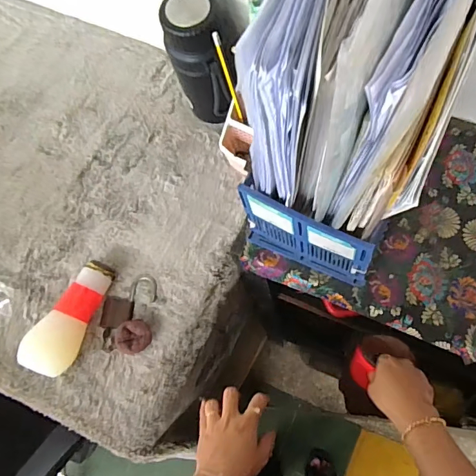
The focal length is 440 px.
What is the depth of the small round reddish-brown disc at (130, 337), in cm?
65.2
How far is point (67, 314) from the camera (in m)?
0.620
